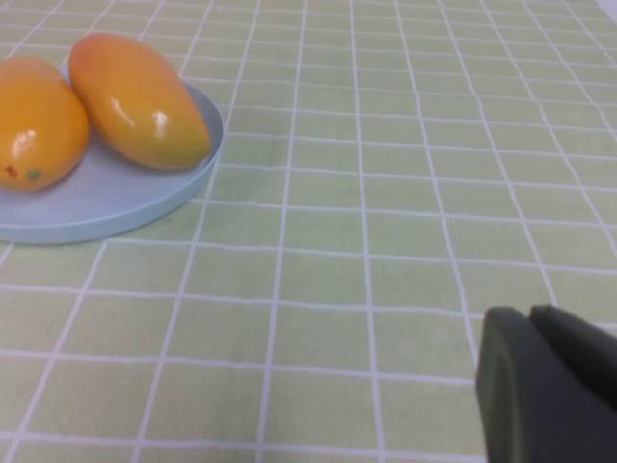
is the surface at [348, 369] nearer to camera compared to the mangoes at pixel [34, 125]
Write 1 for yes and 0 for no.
1
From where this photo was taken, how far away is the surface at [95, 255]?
It's 31 centimeters away.
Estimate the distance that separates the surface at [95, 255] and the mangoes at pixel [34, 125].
Estimated: 8 centimeters.
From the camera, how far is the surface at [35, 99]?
Approximately 32 centimeters.
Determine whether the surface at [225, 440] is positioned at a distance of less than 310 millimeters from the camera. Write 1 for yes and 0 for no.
1
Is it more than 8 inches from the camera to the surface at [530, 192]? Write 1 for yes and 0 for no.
1
